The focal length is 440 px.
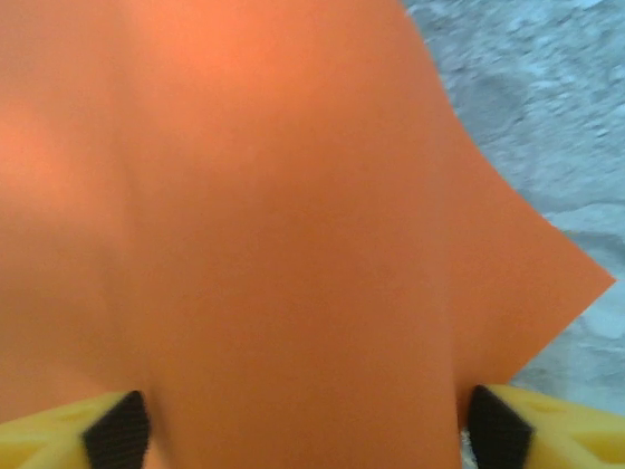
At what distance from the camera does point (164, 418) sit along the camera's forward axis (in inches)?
4.08

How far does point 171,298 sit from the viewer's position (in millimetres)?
96

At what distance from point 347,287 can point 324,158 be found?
0.089 feet

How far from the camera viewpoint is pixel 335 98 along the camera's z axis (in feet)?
0.278

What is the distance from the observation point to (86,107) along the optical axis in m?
0.091

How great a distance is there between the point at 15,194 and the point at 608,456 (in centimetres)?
12.8

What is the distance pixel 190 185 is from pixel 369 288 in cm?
4.3

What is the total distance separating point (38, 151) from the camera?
9.5 cm

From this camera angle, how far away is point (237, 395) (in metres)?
0.100

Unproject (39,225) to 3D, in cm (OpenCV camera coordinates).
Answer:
(-6.3, -0.2, 9.9)

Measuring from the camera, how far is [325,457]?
0.326 ft

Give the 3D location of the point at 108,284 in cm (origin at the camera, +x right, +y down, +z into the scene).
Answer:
(-4.7, 1.1, 9.9)

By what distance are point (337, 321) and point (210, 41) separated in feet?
0.204

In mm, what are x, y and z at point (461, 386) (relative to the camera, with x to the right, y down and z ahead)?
(32, 33, 93)

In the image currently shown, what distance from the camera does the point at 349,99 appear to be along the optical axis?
0.084 m

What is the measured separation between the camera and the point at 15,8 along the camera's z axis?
0.088m

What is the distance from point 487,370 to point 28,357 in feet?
0.359

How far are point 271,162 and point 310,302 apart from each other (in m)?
0.030
